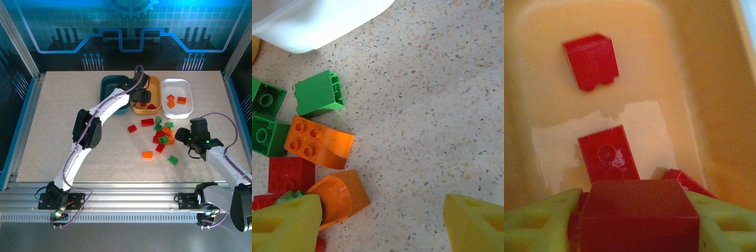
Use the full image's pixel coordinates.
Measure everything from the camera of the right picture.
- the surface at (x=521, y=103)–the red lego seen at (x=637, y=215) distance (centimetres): 12.5
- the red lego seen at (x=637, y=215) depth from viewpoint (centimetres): 6.2
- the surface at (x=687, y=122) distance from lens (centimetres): 17.6
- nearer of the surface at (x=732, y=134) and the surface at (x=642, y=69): surface at (x=732, y=134)
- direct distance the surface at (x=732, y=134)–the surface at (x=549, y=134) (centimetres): 13.4
